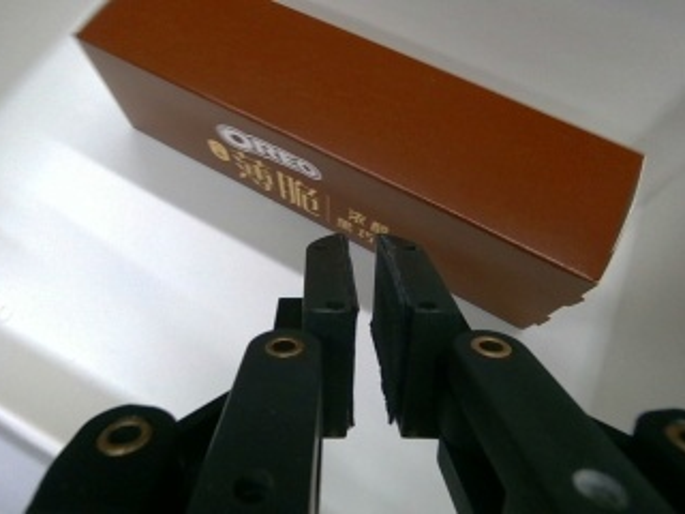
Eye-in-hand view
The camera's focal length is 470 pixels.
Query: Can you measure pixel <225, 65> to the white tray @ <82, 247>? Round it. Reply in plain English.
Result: approx 9 cm
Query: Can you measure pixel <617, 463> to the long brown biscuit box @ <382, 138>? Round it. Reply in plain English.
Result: approx 11 cm
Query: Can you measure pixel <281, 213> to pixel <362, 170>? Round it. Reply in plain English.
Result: approx 6 cm
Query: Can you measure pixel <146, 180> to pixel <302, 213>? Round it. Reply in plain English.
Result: approx 7 cm
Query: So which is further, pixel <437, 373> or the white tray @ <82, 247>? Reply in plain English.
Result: I think the white tray @ <82, 247>.
